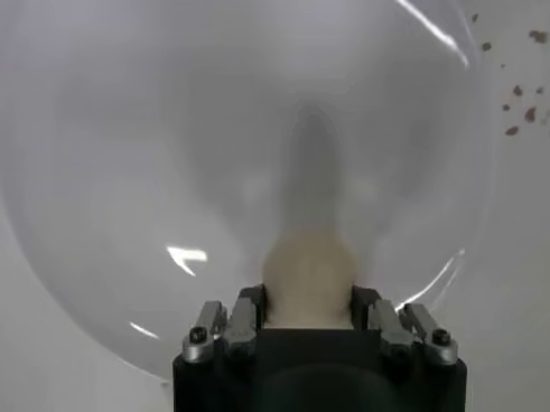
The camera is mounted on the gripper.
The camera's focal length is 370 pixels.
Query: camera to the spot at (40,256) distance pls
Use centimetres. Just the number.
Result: 23
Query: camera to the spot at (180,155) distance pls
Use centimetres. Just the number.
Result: 25
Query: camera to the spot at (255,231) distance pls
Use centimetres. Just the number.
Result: 26
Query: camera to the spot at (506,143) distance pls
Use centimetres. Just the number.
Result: 26
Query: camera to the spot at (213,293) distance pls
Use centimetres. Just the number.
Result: 26
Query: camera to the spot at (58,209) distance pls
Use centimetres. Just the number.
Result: 24
